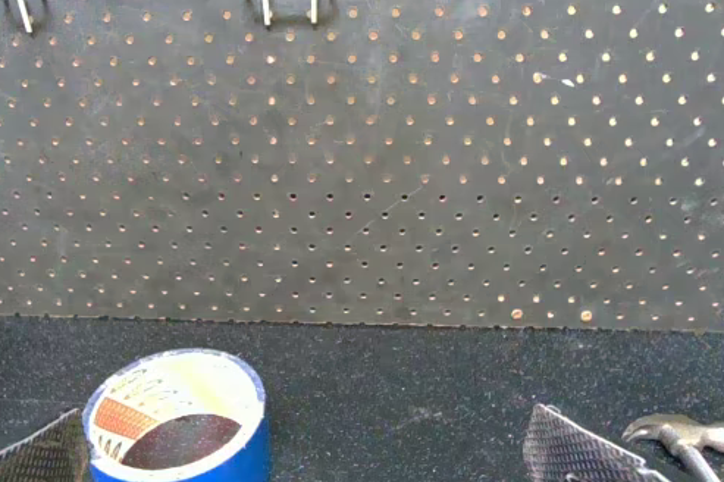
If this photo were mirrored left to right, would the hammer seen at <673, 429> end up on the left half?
yes
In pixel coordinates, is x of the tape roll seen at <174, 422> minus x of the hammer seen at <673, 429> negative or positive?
negative
